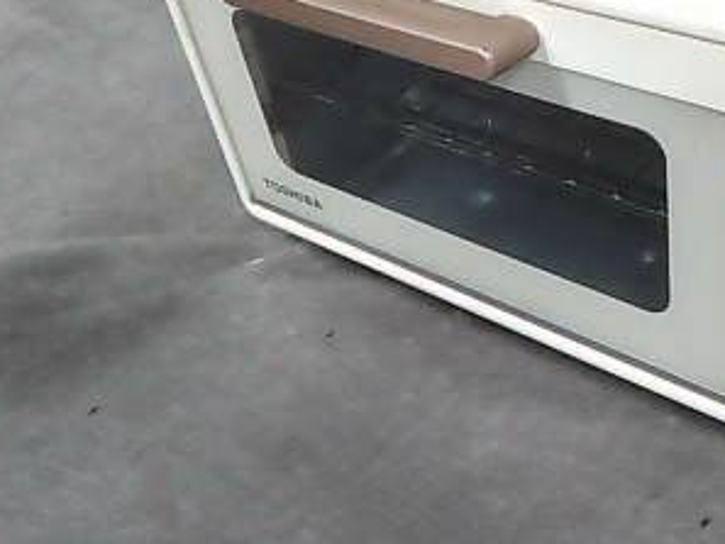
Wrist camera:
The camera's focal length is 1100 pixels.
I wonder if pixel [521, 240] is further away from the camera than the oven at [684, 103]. Yes
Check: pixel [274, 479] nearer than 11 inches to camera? No
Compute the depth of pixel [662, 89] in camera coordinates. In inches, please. It's roughly 14.0 inches from the lens.
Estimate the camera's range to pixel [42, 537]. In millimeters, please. About 499 millimeters.
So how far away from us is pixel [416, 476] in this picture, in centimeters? The camera is 48.2 centimeters from pixel [416, 476].
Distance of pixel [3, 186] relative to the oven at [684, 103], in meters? Around 0.489 meters.
